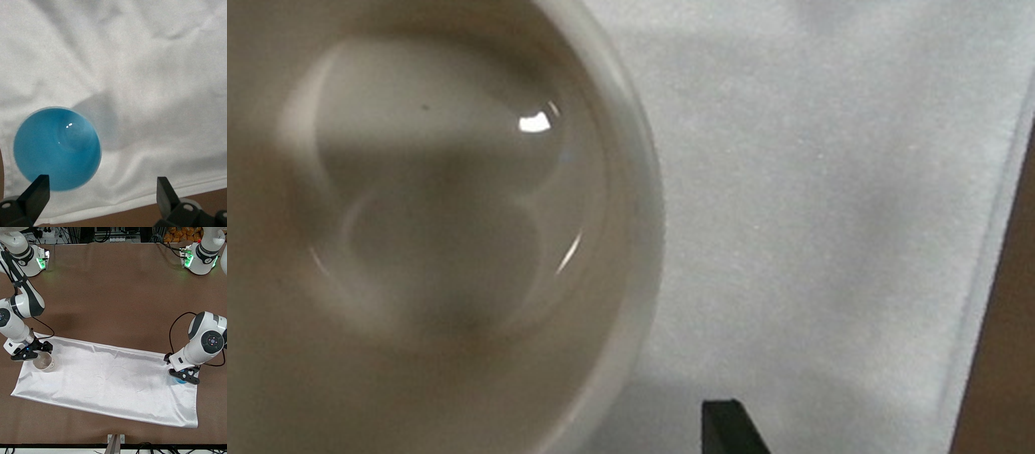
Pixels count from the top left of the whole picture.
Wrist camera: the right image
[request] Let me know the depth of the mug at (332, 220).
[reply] about 18.6 cm
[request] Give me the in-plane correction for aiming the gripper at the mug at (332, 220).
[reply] 3.5 cm left, then 3.6 cm up
